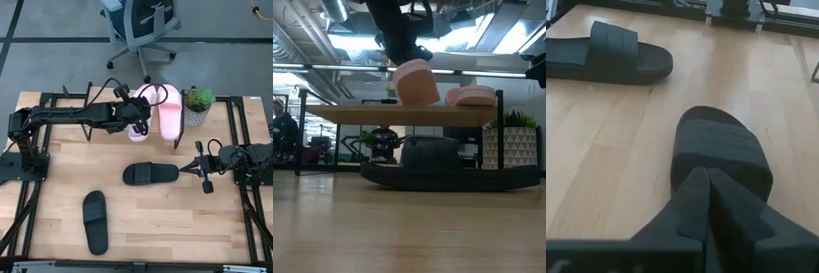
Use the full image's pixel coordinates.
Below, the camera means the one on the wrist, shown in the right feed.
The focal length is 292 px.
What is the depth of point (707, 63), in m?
0.491
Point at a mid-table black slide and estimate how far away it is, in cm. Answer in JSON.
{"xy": [719, 147], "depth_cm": 26.0}
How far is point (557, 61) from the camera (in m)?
0.402
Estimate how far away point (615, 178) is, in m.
0.299
